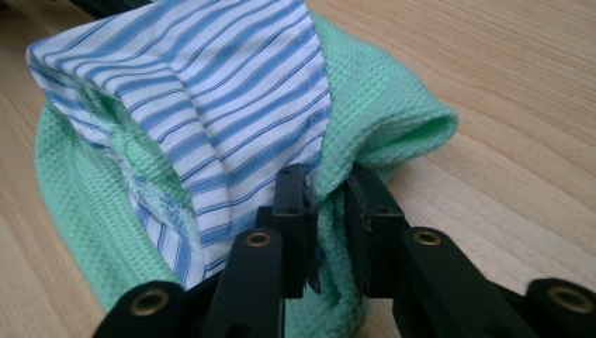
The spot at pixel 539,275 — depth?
approx. 99 millimetres

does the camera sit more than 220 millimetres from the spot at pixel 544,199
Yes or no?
no

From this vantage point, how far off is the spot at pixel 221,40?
approx. 114 millimetres

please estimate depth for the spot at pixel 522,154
approx. 118 millimetres

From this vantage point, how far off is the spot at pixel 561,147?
approx. 118 millimetres

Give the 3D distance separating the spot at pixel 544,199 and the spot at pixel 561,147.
approx. 25 millimetres

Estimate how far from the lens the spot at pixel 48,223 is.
approx. 117 millimetres

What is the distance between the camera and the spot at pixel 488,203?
approx. 111 millimetres

